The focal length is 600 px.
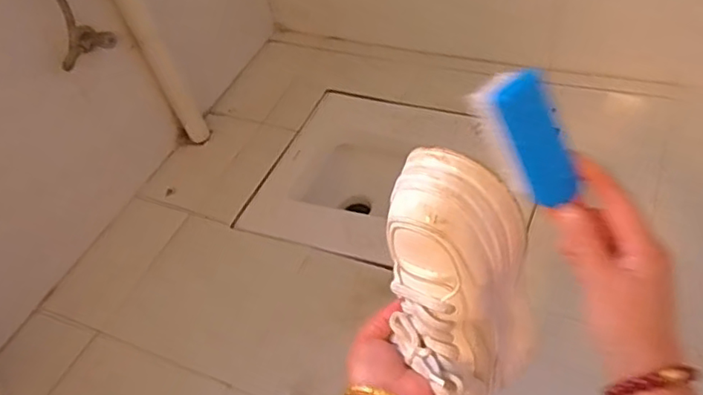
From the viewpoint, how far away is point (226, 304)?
119.1cm

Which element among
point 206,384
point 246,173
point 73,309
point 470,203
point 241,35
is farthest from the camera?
point 241,35

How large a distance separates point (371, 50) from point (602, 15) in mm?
602

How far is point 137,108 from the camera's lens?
1.375 metres

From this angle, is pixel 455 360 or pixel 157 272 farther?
pixel 157 272

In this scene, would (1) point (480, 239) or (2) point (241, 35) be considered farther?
(2) point (241, 35)

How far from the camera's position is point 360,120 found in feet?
4.842

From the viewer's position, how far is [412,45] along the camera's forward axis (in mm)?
1590

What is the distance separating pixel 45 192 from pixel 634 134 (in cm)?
141.6

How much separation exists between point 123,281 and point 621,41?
1285 mm

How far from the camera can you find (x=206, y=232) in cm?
129.5

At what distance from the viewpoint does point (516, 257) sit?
430mm

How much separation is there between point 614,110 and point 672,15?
0.887 feet

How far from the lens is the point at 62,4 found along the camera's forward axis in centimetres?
106.4

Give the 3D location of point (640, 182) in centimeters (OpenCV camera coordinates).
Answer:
(57.7, -3.0, 113.4)

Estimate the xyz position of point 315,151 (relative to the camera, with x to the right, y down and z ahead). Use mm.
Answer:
(-78, -108, 1410)

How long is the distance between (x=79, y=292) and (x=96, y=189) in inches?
10.90

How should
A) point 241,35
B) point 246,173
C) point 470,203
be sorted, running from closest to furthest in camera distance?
1. point 470,203
2. point 246,173
3. point 241,35

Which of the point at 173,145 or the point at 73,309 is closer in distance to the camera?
the point at 73,309

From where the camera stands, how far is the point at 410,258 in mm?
418

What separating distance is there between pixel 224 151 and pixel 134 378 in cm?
54.4

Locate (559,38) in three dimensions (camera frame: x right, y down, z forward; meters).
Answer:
(0.549, -0.415, 1.519)

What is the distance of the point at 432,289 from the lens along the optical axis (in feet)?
1.349
